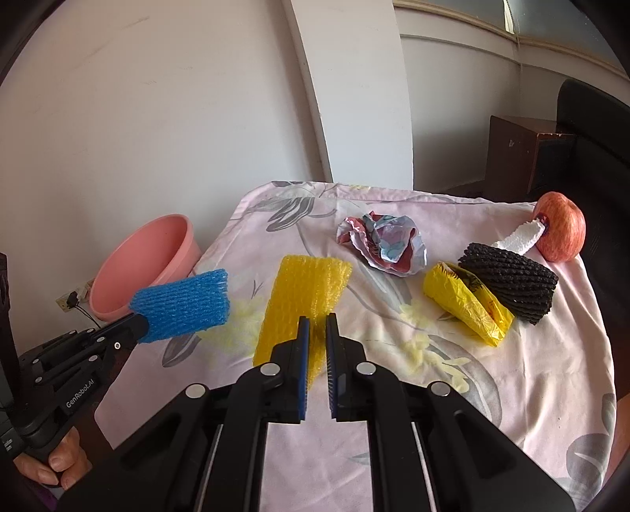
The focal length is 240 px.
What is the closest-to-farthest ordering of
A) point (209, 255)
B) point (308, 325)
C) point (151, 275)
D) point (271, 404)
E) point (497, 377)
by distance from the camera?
1. point (271, 404)
2. point (308, 325)
3. point (497, 377)
4. point (209, 255)
5. point (151, 275)

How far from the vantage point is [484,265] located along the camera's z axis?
17.4 cm

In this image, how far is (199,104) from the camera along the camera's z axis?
506 millimetres

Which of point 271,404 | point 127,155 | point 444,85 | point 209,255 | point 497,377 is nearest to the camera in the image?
point 271,404

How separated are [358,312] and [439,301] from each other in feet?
0.244

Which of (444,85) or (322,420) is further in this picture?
(444,85)

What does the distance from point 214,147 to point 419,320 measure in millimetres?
676

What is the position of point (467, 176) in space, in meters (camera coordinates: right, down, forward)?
(0.818, -0.451, 1.075)

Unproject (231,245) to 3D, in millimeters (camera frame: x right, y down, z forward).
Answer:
(-117, -19, 318)

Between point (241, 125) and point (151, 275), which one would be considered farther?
point (241, 125)

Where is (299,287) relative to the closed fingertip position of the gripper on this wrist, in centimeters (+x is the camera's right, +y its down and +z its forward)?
(-1.1, -2.1, 0.7)

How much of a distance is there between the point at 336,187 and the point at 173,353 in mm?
314

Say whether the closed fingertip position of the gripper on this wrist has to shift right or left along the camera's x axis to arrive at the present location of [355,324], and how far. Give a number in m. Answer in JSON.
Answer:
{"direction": "right", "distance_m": 0.032}

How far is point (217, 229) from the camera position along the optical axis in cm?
77.0

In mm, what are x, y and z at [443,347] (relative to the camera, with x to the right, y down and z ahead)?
(104, 72, 170)

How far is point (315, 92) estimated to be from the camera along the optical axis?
1.602 ft

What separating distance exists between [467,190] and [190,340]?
136.5 centimetres

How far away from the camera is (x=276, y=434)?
5.62 inches

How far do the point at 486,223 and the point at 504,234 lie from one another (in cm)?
2.9

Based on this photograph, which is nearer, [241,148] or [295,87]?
[295,87]

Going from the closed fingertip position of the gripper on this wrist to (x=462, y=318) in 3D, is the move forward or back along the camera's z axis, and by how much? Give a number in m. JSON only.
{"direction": "forward", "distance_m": 0.042}

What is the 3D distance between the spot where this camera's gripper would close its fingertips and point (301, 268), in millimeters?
36

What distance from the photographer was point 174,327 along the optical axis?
0.543 ft

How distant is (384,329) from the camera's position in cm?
19.5

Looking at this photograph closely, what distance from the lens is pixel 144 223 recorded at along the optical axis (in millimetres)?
663

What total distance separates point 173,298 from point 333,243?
0.590 ft

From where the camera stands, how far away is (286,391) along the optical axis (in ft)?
0.225
